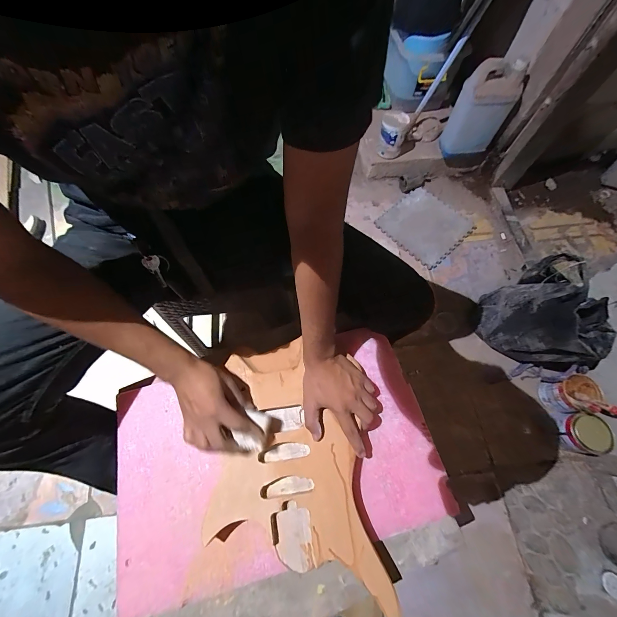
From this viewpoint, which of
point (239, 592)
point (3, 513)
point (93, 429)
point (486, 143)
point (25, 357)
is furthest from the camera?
point (486, 143)

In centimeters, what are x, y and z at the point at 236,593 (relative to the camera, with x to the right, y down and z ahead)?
(-10.8, 42.9, 41.7)

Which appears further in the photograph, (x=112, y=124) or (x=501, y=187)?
(x=501, y=187)

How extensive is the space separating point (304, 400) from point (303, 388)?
2.0 cm

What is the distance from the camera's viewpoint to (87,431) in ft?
1.610

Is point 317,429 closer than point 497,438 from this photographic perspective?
Yes

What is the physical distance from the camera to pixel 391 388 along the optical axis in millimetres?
516

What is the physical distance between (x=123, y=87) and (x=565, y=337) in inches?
38.72

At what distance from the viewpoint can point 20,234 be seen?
0.321 m

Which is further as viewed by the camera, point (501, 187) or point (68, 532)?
point (501, 187)

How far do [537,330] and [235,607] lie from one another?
3.017 feet

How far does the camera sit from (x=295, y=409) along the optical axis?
48.5 cm

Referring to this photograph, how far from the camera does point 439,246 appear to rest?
110.9 cm

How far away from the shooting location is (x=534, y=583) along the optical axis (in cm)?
72.3

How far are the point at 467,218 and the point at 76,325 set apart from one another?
1292 millimetres

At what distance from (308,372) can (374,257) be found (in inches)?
8.86

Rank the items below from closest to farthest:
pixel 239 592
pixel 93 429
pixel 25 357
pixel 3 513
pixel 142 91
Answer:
pixel 142 91 → pixel 25 357 → pixel 239 592 → pixel 93 429 → pixel 3 513

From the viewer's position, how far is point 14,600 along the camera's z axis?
2.374ft

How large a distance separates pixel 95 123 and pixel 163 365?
29.1cm

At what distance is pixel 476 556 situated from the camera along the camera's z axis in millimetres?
749

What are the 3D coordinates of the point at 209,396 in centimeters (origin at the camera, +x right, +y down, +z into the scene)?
(-14.3, 12.7, 40.2)

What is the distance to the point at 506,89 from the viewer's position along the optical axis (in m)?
0.932

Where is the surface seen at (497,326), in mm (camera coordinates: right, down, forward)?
(612, 59, 901)
